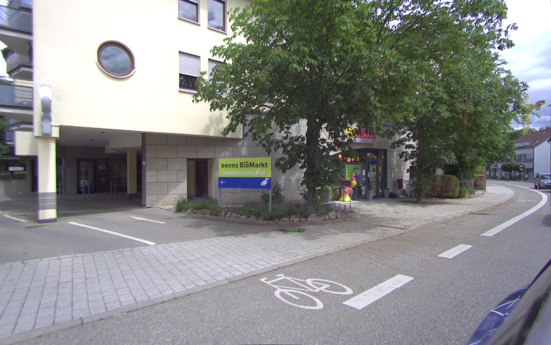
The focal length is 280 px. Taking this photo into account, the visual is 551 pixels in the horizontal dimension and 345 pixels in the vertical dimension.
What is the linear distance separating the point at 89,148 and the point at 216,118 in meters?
12.1

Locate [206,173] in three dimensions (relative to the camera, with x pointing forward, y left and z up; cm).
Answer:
(1468, 335, -23)

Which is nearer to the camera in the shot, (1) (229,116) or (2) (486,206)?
(1) (229,116)

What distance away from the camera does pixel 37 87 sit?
857cm

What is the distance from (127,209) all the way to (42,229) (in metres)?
4.02

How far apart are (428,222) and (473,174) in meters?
19.8

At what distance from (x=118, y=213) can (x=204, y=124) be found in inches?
183

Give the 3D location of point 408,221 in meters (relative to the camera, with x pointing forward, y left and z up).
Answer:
(9.35, -4.49, -1.64)

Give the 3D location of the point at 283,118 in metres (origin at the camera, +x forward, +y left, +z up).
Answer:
(7.80, -0.31, 1.32)

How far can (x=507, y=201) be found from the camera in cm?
1618

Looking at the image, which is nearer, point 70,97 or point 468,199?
point 70,97

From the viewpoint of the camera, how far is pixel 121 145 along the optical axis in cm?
1343

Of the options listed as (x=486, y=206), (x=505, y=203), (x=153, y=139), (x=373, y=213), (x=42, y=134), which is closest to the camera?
(x=42, y=134)

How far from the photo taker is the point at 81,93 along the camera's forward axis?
9.27 metres

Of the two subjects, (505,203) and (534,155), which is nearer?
(505,203)

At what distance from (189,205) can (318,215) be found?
4.81 m

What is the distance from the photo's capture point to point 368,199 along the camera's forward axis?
1546 centimetres

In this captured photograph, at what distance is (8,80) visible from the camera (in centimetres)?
1051

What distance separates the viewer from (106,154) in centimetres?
1976

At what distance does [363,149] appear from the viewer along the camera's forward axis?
19.4 metres

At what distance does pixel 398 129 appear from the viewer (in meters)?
18.0

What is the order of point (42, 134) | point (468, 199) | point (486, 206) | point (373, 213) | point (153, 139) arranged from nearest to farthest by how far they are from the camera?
point (42, 134), point (373, 213), point (153, 139), point (486, 206), point (468, 199)

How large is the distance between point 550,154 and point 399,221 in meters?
77.8
